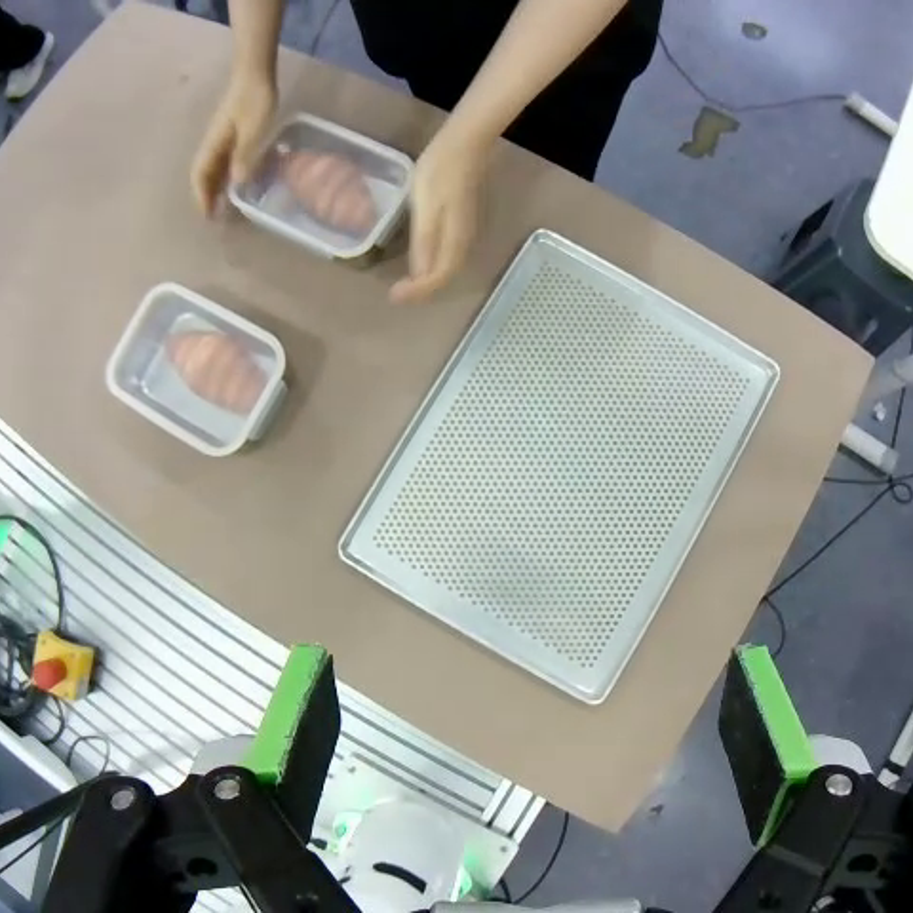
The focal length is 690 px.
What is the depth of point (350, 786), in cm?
77.1
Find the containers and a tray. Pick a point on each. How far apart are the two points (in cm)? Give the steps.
Containers: at (198, 368), depth ≈ 65.1 cm
Tray: at (563, 459), depth ≈ 69.2 cm
Gap across the image ≈ 38.8 cm
Depth gap = 69.2 - 65.1 = 4.1 cm
Straight-line distance = sqrt(gap across the image^2 + depth gap^2) = sqrt(38.8^2 + 4.1^2) = 39.0 cm
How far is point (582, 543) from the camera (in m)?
0.683
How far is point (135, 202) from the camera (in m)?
0.716
